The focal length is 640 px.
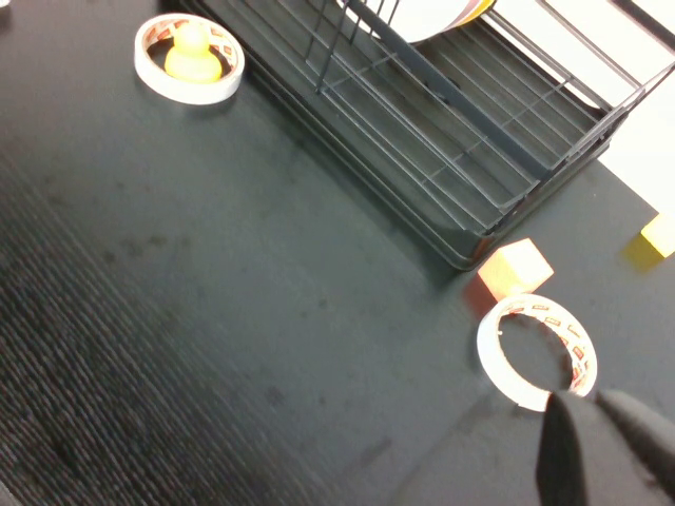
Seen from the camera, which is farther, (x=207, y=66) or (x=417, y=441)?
(x=207, y=66)

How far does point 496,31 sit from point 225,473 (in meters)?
0.575

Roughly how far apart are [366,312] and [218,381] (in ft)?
0.416

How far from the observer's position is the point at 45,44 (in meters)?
0.532

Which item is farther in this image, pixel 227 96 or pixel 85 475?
pixel 227 96

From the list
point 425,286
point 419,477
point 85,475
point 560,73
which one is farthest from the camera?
point 560,73

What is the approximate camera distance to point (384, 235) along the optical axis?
0.532m

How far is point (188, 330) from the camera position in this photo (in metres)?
0.433

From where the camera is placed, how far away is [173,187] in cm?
49.4

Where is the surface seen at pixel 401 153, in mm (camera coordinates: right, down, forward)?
(59, -102, 574)

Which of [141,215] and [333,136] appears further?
[333,136]

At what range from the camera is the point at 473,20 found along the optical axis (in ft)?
2.375

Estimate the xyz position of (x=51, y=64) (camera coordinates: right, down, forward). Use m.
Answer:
(-0.230, -0.164, 0.522)

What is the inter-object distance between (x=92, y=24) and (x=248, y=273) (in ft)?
0.905

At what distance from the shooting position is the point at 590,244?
1.986 ft

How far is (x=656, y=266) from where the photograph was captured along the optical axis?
617 millimetres

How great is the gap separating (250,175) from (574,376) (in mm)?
305

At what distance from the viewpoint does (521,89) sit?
2.263ft

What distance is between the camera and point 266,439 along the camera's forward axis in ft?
1.332

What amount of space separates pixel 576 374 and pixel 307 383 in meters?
0.222

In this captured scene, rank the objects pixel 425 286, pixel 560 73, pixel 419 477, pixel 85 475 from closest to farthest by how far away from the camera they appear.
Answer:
pixel 85 475 → pixel 419 477 → pixel 425 286 → pixel 560 73

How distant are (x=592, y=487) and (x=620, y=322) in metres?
0.524

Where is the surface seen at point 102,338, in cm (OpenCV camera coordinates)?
(-14.9, 4.6, 41.2)
